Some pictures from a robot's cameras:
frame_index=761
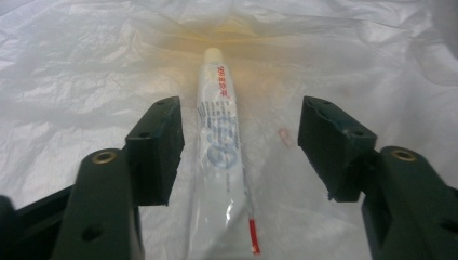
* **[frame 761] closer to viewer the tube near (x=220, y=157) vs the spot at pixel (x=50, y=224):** spot at pixel (x=50, y=224)
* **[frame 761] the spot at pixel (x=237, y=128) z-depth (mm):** 134
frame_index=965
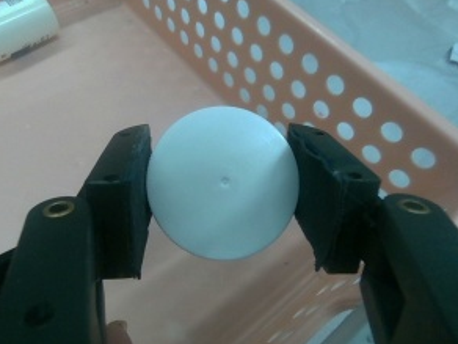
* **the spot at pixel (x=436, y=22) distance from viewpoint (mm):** 289
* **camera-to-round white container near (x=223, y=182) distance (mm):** 81
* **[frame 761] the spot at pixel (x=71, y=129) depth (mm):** 136
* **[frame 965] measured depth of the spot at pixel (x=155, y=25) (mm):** 239
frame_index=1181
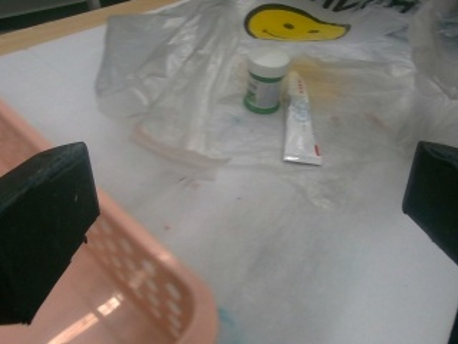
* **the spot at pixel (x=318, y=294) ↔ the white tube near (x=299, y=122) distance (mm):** 163
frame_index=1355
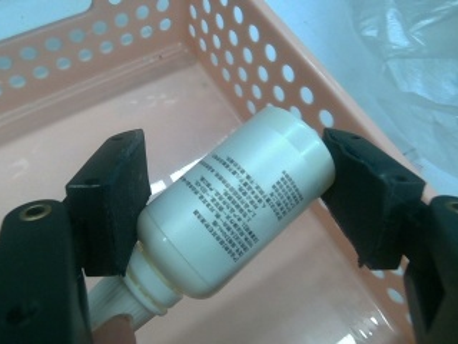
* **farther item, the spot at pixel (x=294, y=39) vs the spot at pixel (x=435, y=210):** spot at pixel (x=294, y=39)
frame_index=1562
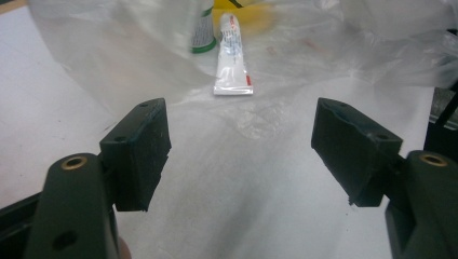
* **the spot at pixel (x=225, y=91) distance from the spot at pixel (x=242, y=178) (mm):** 84
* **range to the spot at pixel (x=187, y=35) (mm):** 239
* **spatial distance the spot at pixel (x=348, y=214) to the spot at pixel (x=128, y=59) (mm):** 237
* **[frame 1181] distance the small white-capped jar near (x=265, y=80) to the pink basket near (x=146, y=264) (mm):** 220
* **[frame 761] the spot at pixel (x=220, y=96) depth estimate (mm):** 141
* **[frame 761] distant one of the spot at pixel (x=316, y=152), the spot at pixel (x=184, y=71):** spot at pixel (x=184, y=71)
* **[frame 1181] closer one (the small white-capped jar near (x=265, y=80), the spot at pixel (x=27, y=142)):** spot at pixel (x=27, y=142)
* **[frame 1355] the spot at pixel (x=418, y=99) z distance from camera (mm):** 246
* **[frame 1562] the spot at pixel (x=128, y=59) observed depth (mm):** 241
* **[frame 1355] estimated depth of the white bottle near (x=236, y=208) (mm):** 71
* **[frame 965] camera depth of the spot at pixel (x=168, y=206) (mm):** 82
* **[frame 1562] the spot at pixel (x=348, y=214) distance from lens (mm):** 139
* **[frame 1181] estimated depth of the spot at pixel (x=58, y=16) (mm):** 1577
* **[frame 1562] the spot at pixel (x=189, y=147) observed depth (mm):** 172
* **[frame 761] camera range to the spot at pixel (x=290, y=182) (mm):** 132
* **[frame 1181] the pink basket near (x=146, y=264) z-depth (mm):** 131
